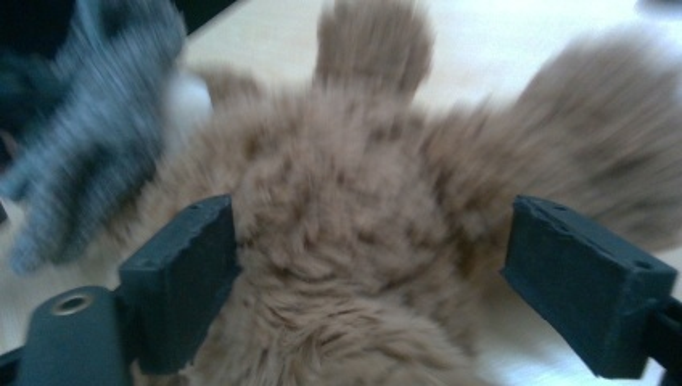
Between the spot at (607, 341) and the spot at (340, 47), the one more in the foreground is the spot at (607, 341).
Looking through the camera, the spot at (657, 324) is about 6.2 cm away.
Looking through the camera, the spot at (565, 261) is about 7.7 cm away.
The segment joining the spot at (607, 341) and the spot at (565, 261) has a length of 1.7 cm.
